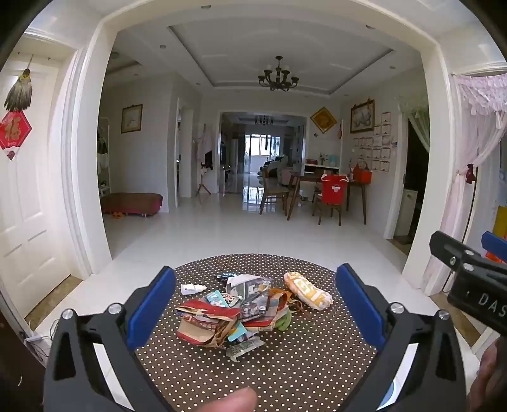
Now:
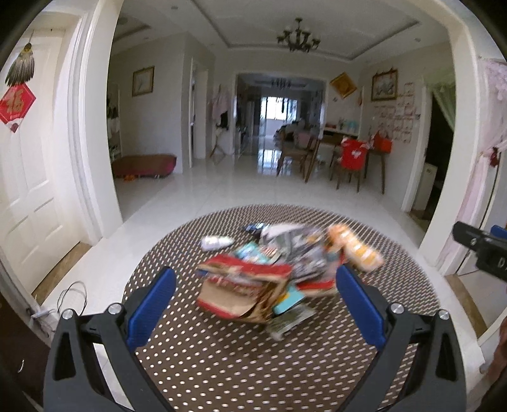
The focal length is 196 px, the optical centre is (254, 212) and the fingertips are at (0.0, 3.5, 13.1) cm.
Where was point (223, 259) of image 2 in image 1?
[195, 303]
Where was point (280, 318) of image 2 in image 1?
[237, 345]
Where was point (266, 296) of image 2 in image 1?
[220, 330]
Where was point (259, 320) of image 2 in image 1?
[217, 346]
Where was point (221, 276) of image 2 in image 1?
[191, 315]
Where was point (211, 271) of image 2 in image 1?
[185, 311]
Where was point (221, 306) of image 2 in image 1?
[192, 336]
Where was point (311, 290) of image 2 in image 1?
[253, 327]
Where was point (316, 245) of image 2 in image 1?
[263, 293]
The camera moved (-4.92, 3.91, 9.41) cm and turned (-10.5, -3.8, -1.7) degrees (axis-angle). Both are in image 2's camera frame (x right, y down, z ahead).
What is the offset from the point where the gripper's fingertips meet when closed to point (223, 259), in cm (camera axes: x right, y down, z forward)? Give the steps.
Same point in image 1: (195, 303)
Lens distortion: too large to triangulate
Depth by eye ≈ 25.6 cm
Right of the camera ≈ -4.2 cm
Down from the camera ≈ 6.3 cm
Offset = (right, down, depth) - fingertips = (-4.2, 6.3, 25.6) - (0.0, 3.5, 13.1) = (-4.2, 2.8, 12.5) cm
Is that point where the fingertips would close? no
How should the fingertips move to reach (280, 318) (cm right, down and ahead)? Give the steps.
Same point in image 1: (237, 345)
Lens distortion: too large to triangulate
Depth by eye ≈ 23.1 cm
Right of the camera ≈ 3.4 cm
Down from the camera ≈ 14.0 cm
Offset = (right, down, depth) - fingertips = (3.4, 14.0, 23.1) - (0.0, 3.5, 13.1) = (3.4, 10.5, 10.0) cm
Is that point where the fingertips would close? no
